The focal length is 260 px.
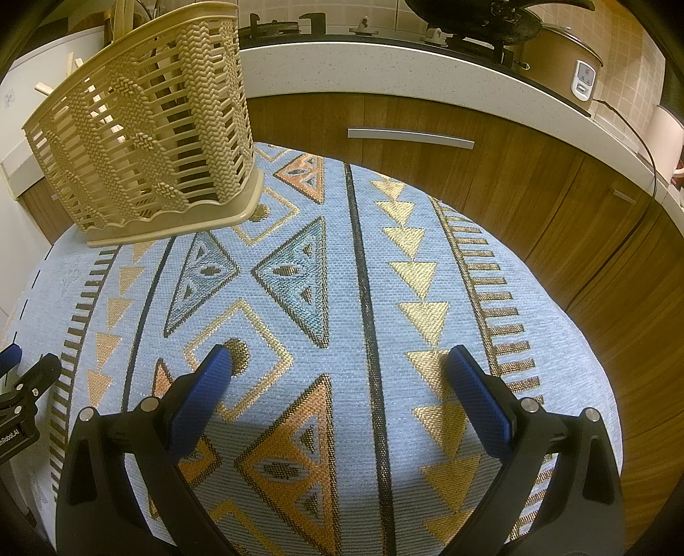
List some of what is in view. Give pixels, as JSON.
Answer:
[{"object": "brown electric cooker", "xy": [564, 59]}]

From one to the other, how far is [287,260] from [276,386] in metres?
0.087

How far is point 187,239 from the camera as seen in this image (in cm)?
19.1

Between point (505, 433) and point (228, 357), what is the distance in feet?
0.396

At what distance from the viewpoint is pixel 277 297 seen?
0.540 ft

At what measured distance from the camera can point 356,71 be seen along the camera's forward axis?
219mm

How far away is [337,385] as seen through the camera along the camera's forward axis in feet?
0.442

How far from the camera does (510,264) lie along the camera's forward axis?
19.1cm

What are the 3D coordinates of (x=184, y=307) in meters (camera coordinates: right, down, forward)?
(-0.114, 0.019, 0.156)

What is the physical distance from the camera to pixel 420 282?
0.578 ft

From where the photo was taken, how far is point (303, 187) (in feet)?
0.751

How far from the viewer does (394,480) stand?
104mm

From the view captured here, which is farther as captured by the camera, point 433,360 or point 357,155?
point 357,155

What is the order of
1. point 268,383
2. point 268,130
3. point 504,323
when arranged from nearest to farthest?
point 268,383 → point 504,323 → point 268,130

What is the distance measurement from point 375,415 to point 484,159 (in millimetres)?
363

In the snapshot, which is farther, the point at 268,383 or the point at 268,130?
the point at 268,130

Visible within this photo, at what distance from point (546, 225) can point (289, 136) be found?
463 millimetres

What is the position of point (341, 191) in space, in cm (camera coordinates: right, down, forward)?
(-0.9, -7.8, 22.7)
